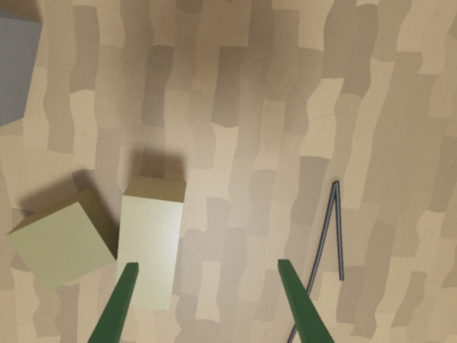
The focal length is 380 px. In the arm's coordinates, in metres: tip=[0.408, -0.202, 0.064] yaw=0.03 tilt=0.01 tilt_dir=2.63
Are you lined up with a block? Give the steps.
Block: pixel (151, 237)
Going straight down, the gripper lands at: (208, 204)
Gap right in the picture ≈ -0.032 m
Gap up in the picture ≈ -0.005 m
Picture right, in the arm's axes = (cos(yaw), sin(yaw)) = (cos(0.03), sin(0.03)) = (1.000, 0.030)
Picture up, in the arm's axes = (-sin(yaw), cos(yaw)) = (-0.030, 1.000)
Move = gap right * picture right + gap up * picture up = -0.032 * (1.000, 0.030) + (-0.005) * (-0.030, 1.000) = (-0.032, -0.006) m
Goal = tip + move = (0.408, -0.202) + (-0.032, -0.006) = (0.376, -0.208) m
Distance to move = sqrt((-0.032)^2 + (-0.006)^2) = 0.033 m
Lined up (within 0.02 m)? 0.033 >= 0.02, so no
